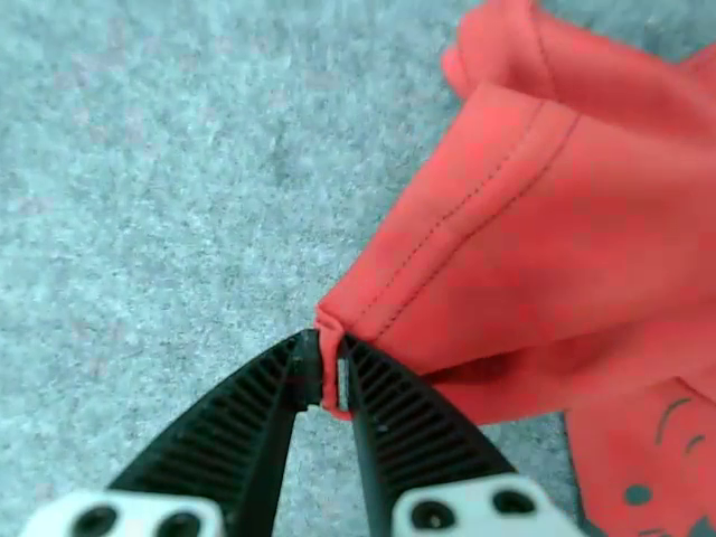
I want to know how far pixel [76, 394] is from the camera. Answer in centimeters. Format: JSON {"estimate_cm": 16.7}
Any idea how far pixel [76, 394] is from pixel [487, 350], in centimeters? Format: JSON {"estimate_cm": 13.1}
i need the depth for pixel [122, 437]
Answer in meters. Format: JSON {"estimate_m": 0.174}
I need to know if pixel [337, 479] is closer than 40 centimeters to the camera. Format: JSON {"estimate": true}
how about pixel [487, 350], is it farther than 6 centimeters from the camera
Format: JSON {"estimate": true}
